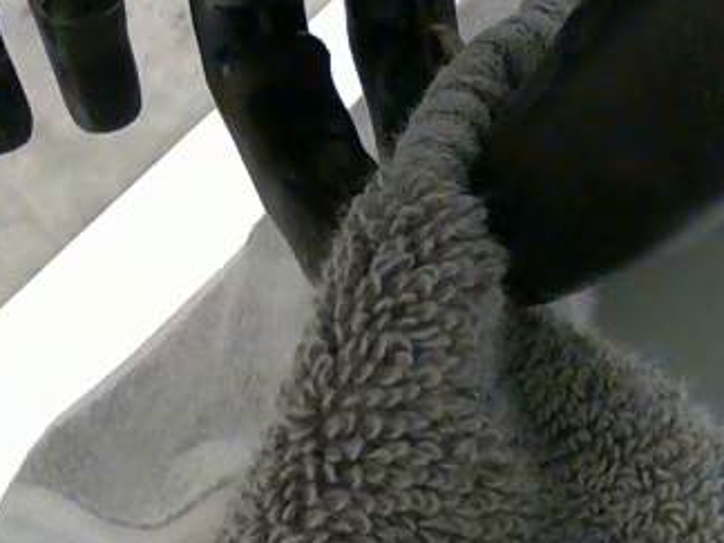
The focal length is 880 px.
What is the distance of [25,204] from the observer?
71.6cm

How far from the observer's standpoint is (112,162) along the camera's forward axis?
764 millimetres

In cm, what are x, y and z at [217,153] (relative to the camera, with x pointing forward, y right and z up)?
(70.5, -11.3, 9.1)

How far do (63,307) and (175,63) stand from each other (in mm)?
283

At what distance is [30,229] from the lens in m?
0.718

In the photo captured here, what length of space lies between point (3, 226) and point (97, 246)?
8.4 centimetres

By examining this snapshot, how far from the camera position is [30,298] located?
67.4cm

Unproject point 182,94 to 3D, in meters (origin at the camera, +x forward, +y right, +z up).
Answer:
(0.806, -0.160, 0.155)

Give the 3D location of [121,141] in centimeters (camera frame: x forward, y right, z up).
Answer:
(77.0, -20.5, 10.9)

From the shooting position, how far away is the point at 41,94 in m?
0.723

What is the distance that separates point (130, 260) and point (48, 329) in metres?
0.073

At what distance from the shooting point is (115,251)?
647 mm

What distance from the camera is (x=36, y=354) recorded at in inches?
22.25

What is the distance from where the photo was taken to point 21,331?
61.9cm

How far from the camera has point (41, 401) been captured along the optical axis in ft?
1.626
